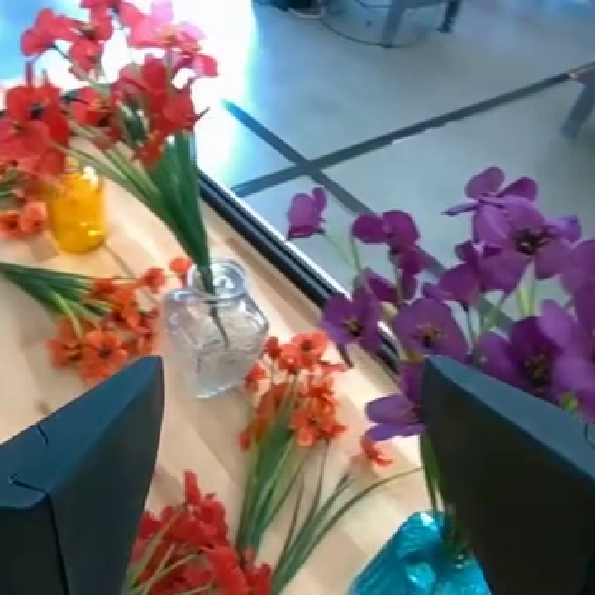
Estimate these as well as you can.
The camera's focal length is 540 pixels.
According to the wrist camera, the blue vase @ (414, 569) sits relative to the claw's center line at 7.3 in down.
Ignoring sideways offset, the small purple blossom @ (308, 204) is ahead of the fingertips along the approach axis by 6.7 in.
The approach-axis offset between the TCP and the blue vase @ (414, 569) is 4.8 in.
The planar move that aligns the end effector with the small purple blossom @ (308, 204) is 0.6 in right and 0.1 in up.
From the hand's current position, the blue vase @ (414, 569) is to the right.
